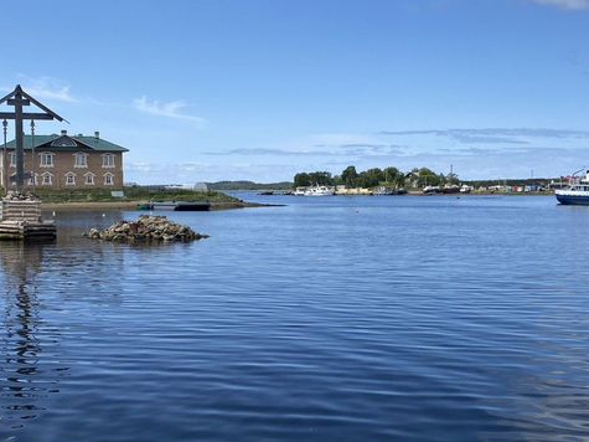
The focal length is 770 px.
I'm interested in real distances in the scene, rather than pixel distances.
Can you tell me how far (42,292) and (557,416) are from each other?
20.4m

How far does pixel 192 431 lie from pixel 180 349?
6035 millimetres

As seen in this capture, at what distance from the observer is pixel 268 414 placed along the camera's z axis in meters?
11.8

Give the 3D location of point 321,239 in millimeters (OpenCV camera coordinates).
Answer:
(2120, 1401, 59086)

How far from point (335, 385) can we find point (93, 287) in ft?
56.5

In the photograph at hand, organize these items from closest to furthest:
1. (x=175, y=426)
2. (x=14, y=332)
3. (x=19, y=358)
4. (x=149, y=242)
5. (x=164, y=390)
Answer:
(x=175, y=426), (x=164, y=390), (x=19, y=358), (x=14, y=332), (x=149, y=242)

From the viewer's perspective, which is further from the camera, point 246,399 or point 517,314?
point 517,314

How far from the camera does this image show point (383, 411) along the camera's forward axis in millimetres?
11861

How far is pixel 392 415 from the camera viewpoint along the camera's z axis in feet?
38.2

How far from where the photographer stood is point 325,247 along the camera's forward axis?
4960cm

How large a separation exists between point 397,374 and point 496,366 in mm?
2088

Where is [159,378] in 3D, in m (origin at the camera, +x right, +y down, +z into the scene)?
(-2.49, 2.90, 14.27)

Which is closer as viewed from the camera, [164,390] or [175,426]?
[175,426]

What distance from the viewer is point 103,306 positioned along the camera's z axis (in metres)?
24.0

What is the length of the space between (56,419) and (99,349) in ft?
17.6

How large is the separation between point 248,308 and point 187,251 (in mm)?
23656

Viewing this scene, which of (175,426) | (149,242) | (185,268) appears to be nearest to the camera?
(175,426)

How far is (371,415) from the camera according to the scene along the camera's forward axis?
460 inches

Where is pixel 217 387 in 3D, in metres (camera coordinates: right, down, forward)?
(-1.34, 2.93, 13.50)

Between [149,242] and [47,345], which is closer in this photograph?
[47,345]

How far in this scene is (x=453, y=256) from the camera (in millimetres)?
41727

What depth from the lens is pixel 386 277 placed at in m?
31.5

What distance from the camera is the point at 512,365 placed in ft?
48.8
